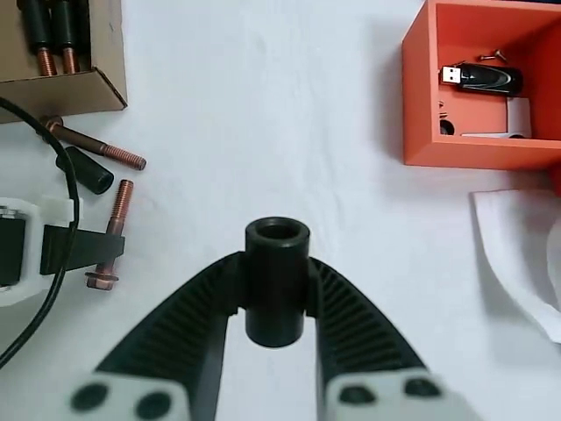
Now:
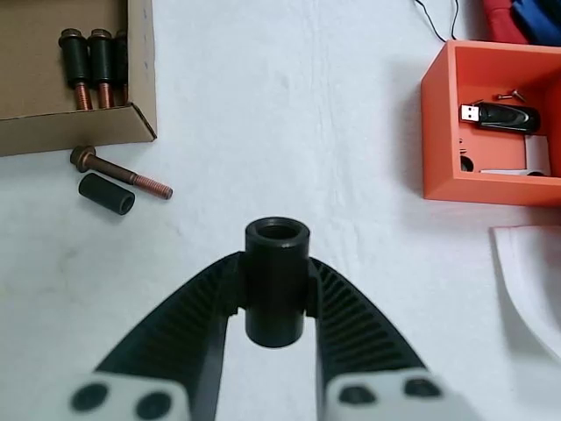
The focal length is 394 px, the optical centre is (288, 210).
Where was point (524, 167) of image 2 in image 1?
[505, 130]
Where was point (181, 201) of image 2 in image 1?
[155, 171]
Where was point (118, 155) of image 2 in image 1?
[87, 125]
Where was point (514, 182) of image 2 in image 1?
[495, 145]
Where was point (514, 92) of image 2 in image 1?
[497, 52]
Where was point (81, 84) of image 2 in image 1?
[43, 49]
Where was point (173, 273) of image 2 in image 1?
[149, 246]
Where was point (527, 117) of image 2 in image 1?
[509, 79]
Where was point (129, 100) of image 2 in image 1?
[93, 65]
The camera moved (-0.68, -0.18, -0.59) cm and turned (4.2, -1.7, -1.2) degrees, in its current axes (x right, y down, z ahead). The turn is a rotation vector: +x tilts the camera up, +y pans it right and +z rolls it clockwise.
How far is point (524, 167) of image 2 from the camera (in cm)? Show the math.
Same point in image 1: (505, 130)
Lens distortion: small
Corrected for the turn = (505, 130) rotated by (-4.2, 1.7, 1.2) degrees = (519, 163)
Disparity in x = 519 - 524 = -5 px, too small to triangulate
Depth by eye ≈ 30.2 cm
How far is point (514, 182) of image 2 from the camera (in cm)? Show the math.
Same point in image 1: (495, 145)
Lens distortion: small
Corrected for the turn = (495, 145) rotated by (-4.2, 1.7, 1.2) degrees = (509, 178)
Disparity in x = 509 - 514 = -5 px, too small to triangulate
Depth by eye ≈ 25.1 cm
